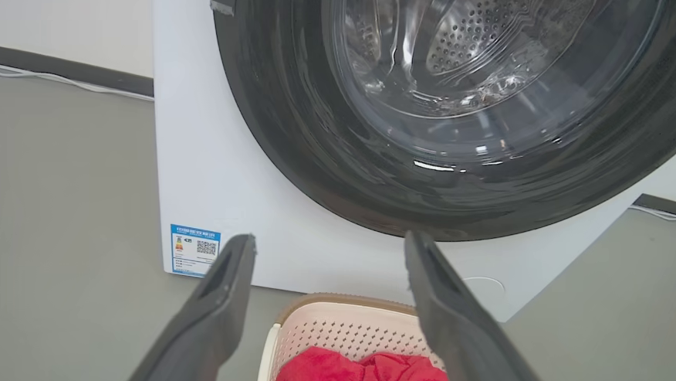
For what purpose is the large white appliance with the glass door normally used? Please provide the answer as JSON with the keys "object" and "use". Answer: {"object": "washing machine", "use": "washing clothes and other laundry"}
Point x=150, y=202 vs point x=558, y=97: is the first one nearer the camera? Answer: No.
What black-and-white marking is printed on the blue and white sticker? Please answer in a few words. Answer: A square QR code
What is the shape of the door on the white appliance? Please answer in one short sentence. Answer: The door is round.
What distance separates the basket @ x=338, y=328 from the camera? Answer: 536 mm.
Report the depth value at point x=618, y=114. Answer: 409 mm.
